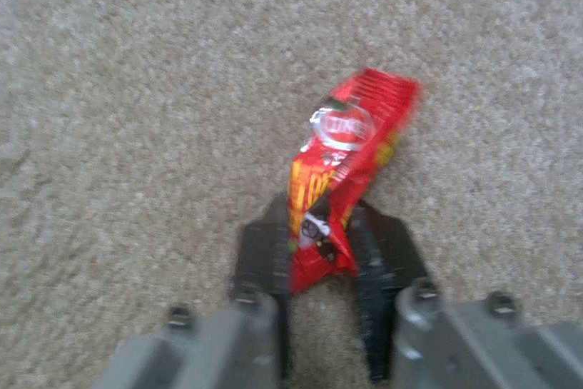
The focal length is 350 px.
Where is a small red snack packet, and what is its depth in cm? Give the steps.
Location: (358, 123)
Edge pixels: (292, 164), (364, 190)
Apparent size = sqrt((364 - 292)**2 + (190 - 164)**2) = 77 px
Real size ~ 2.5 cm
Distance from the camera = focal length * real size / apparent size = 350 * 2.5 / 77 = 11.4 cm
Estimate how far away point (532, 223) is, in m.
0.132
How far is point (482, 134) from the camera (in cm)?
14.0
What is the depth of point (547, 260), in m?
0.129
